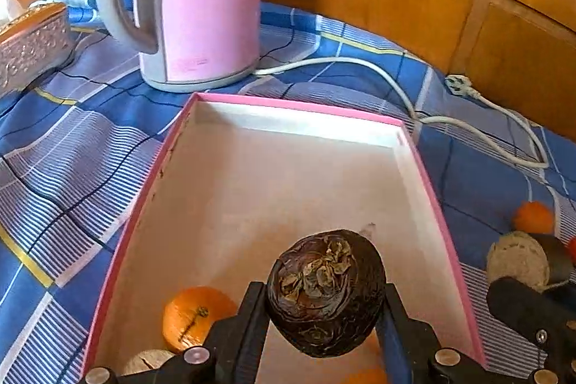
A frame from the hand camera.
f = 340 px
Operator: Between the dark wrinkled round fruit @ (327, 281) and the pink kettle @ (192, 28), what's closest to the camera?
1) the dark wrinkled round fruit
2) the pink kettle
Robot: 1) the dark wrinkled round fruit
